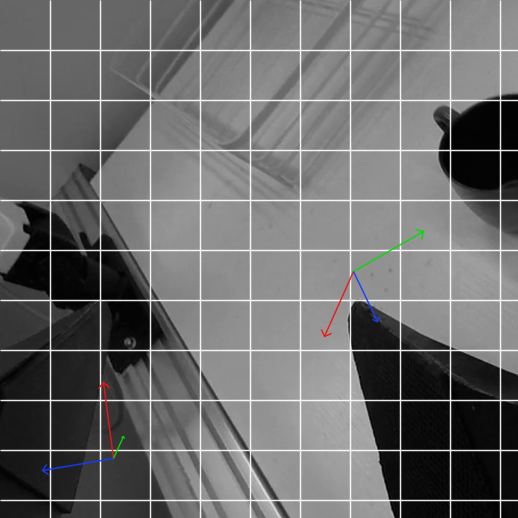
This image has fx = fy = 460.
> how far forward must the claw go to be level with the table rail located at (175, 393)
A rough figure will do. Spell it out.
Ninety-four millimetres
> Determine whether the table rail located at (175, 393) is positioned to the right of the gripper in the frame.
No
